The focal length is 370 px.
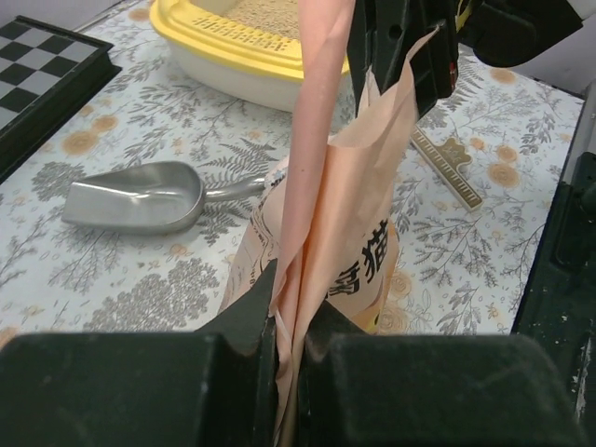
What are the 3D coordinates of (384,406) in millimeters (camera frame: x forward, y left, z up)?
(33, -9, -17)

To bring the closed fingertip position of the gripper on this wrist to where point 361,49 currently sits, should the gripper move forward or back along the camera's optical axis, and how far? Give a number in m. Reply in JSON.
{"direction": "forward", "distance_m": 0.080}

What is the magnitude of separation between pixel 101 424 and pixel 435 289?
38.3 cm

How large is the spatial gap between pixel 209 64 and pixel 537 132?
0.457 meters

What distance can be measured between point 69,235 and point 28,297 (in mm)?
71

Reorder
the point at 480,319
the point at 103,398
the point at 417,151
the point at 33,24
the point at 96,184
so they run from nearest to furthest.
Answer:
1. the point at 103,398
2. the point at 480,319
3. the point at 96,184
4. the point at 417,151
5. the point at 33,24

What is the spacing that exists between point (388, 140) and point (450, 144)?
1.339ft

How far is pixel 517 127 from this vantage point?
51.2 cm

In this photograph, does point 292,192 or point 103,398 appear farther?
point 292,192

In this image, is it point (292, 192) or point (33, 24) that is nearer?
point (292, 192)

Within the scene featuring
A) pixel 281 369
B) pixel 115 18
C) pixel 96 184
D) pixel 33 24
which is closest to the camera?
pixel 281 369

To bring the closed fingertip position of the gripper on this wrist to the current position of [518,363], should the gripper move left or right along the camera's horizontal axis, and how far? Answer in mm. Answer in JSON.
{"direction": "right", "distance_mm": 22}

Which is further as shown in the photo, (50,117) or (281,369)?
(50,117)

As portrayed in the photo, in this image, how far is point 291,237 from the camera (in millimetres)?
84

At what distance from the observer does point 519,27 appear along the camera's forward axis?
0.875 ft

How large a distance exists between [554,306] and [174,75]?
552 millimetres

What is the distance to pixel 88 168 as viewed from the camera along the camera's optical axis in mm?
426

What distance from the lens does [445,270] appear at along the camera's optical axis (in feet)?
1.262

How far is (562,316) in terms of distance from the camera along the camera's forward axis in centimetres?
36.8

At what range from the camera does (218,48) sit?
0.422 metres

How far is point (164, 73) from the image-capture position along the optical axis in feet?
1.719

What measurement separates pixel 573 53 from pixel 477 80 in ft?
0.527

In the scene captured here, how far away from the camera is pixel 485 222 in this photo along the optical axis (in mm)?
421

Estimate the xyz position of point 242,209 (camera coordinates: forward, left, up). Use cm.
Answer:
(41.0, 5.4, 2.0)

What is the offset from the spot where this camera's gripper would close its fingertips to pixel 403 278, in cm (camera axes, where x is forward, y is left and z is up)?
(22.7, -11.8, -3.6)

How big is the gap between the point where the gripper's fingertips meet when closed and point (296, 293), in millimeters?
63

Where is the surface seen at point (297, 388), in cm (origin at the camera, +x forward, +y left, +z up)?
(8.1, -0.2, -3.6)
